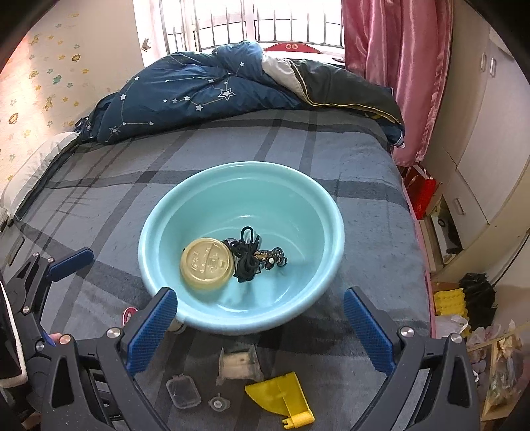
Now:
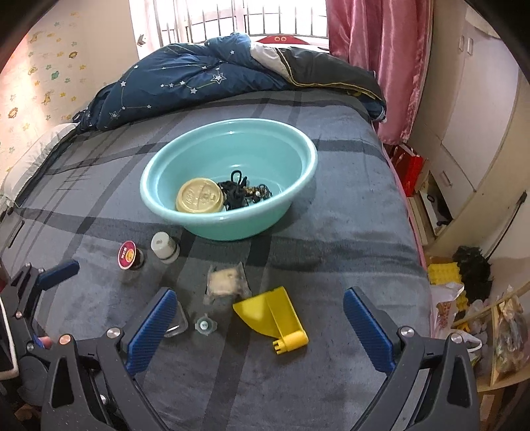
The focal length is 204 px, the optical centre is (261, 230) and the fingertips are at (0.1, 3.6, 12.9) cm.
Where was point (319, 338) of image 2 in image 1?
[324, 417]
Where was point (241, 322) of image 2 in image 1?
[253, 403]
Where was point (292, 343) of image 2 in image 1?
[299, 422]
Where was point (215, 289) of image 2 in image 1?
[228, 374]
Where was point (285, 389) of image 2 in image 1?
out of view
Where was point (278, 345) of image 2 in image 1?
[287, 424]
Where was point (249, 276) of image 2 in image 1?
[262, 358]
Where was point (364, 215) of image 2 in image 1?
[384, 290]
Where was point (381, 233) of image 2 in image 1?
[398, 310]
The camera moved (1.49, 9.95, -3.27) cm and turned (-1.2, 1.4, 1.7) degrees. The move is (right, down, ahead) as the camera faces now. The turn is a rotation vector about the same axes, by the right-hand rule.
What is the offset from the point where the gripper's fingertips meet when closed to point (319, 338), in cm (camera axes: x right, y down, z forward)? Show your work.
Match in image 1: (324, 417)
Lens distortion: too large to triangulate
Estimated depth ≈ 19.8 cm
Right of the camera ≈ 6.4 cm
Down from the camera ≈ 12.1 cm
From the fingertips = (right, down, depth) − fingertips = (6.4, 12.1, 19.8) − (0.1, 3.6, 12.9) = (6.3, 8.5, 6.9) cm
Would closing now pinch that exact spot? no
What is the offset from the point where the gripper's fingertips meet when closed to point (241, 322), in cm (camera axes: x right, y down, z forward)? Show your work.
Match in image 1: (253, 403)
Lens distortion: too large to triangulate
Estimated depth ≈ 22.3 cm
Right of the camera ≈ -2.4 cm
Down from the camera ≈ 10.9 cm
From the fingertips = (right, down, depth) − fingertips = (-2.4, 10.9, 22.3) − (0.1, 3.6, 12.9) = (-2.5, 7.3, 9.4) cm
Would closing now pinch that exact spot? no
